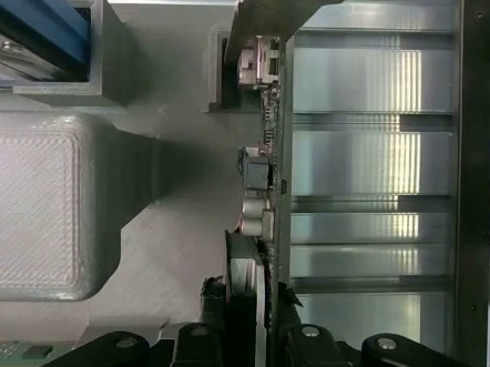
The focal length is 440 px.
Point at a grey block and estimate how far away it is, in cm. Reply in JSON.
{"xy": [6, 205], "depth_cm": 6.2}
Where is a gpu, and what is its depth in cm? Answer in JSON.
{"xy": [262, 170], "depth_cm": 13.8}
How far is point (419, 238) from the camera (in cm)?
21.4
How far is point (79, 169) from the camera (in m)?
0.062
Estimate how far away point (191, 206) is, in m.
0.205
